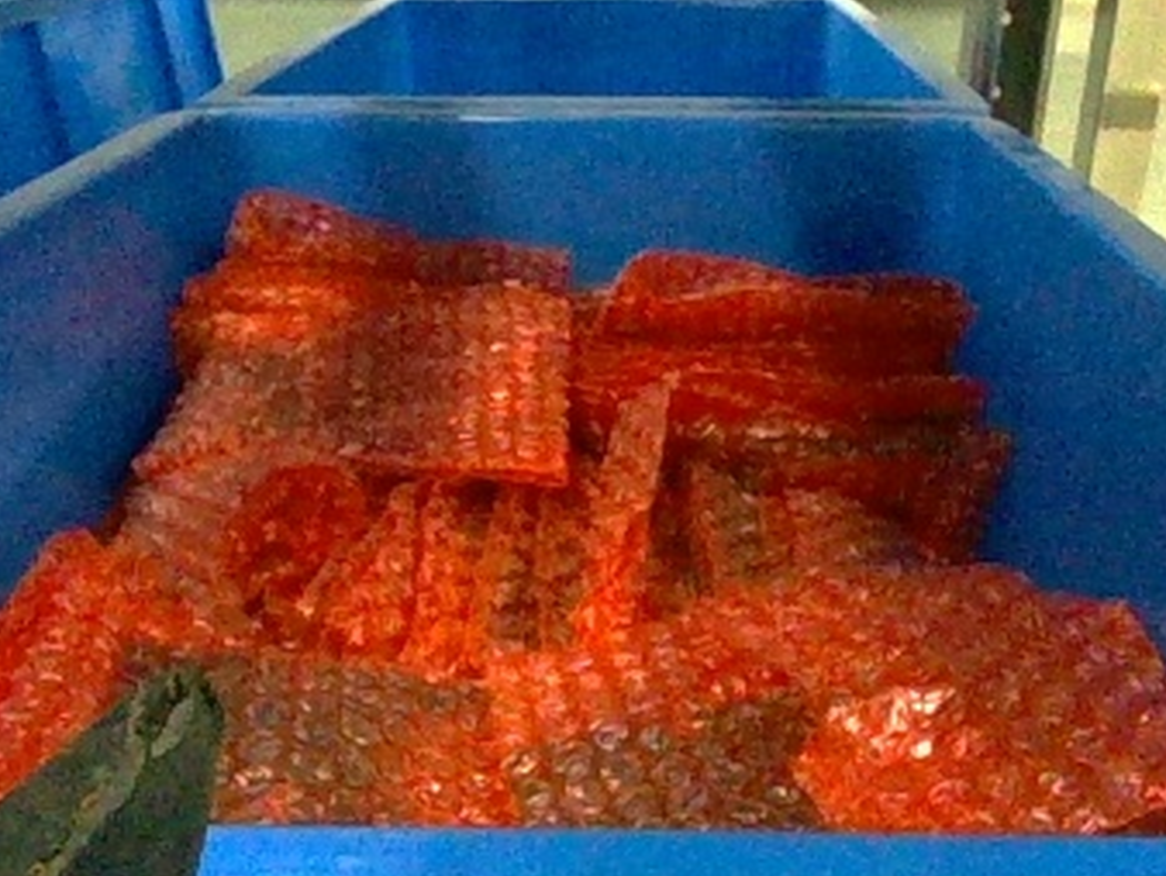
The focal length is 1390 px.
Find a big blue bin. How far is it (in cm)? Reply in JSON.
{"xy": [419, 43], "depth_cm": 100.5}
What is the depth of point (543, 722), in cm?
31.4
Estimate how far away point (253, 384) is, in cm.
48.4
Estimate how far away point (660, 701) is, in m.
0.316
